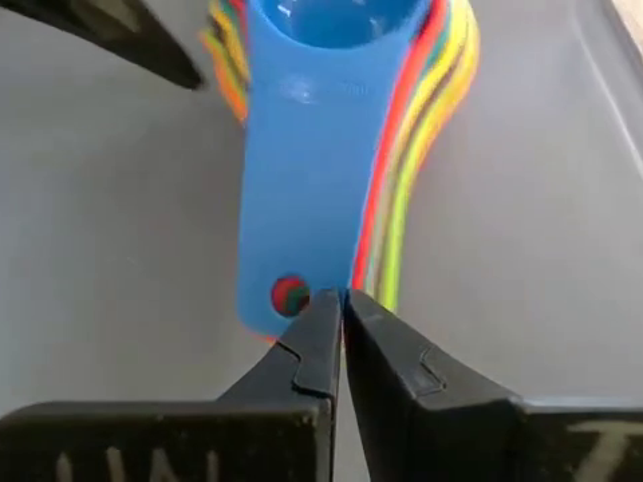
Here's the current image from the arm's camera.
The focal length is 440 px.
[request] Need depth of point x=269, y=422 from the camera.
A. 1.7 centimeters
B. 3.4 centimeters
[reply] B
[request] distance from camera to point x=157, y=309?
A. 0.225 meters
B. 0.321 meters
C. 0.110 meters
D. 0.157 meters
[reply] D
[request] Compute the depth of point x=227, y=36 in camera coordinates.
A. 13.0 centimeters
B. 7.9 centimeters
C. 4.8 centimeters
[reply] A
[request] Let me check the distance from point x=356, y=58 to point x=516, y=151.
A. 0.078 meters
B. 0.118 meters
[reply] B
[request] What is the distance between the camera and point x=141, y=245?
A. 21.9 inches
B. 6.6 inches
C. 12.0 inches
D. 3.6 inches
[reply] B
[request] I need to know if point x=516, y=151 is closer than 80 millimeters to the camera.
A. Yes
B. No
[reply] B
